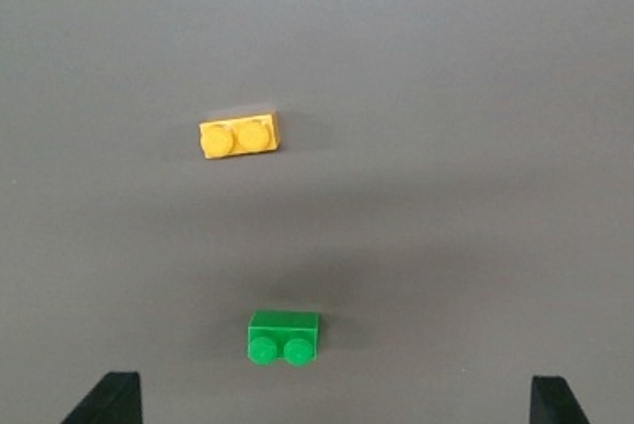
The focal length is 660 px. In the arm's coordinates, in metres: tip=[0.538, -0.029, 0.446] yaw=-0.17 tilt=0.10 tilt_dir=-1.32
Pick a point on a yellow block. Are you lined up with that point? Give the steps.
Yellow block: pixel (249, 133)
Going straight down, the gripper lands at: (349, 120)
Error right in the picture ≈ -0.085 m
Error up in the picture ≈ -0.001 m
Picture right, in the arm's axes = (cos(yaw), sin(yaw)) = (cos(-0.17), sin(-0.17)) = (0.986, -0.169)
Picture up, in the arm's axes = (-sin(yaw), cos(yaw)) = (0.169, 0.986)
Move = error right * picture right + error up * picture up = -0.085 * (0.986, -0.169) + (-0.001) * (0.169, 0.986) = (-0.084, 0.013) m
Goal = tip + move = (0.538, -0.029) + (-0.084, 0.013) = (0.454, -0.016) m
Length of the move = sqrt((-0.084)^2 + 0.013^2) = 0.085 m
Lined up (within 0.02 m)? 0.085 >= 0.02, so no
